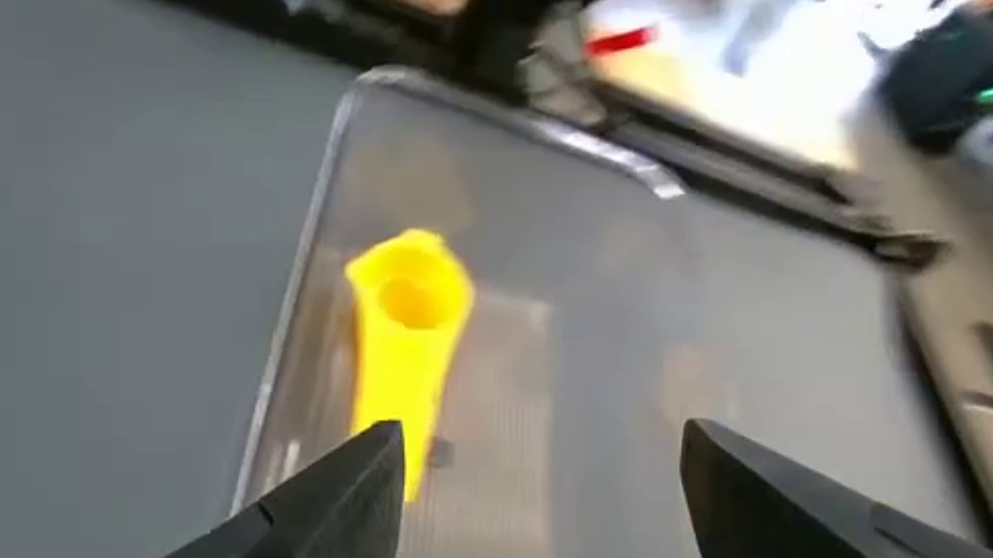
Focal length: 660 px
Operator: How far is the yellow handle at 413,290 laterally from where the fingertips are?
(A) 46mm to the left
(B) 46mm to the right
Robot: A
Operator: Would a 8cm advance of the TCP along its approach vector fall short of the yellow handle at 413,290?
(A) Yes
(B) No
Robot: A
